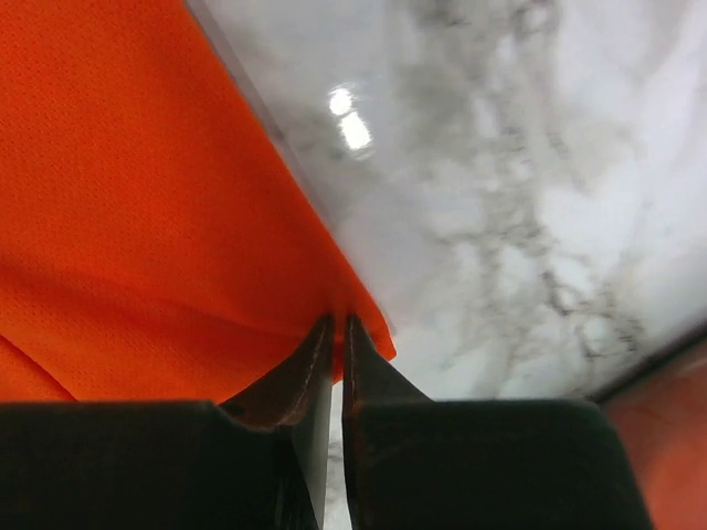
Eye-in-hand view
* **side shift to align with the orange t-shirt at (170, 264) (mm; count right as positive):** -47
